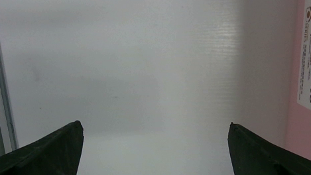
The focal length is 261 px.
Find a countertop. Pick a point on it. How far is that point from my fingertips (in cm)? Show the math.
Where the fingertips would meet: pixel (156, 129), depth ≈ 14.9 cm
Countertop: pixel (152, 69), depth ≈ 30.0 cm
Ahead = object depth − fingertip depth = 30.0 − 14.9 = 15.1 cm
Right of the fingertips ≈ -1.2 cm
Down from the fingertips ≈ -5.0 cm
Distance = √(ahead² + right² + down²) = √(15.1² + (-1.2)² + (-5.0)²) = 16.0 cm
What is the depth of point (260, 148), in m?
0.103
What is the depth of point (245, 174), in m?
0.118
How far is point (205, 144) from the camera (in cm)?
32.1
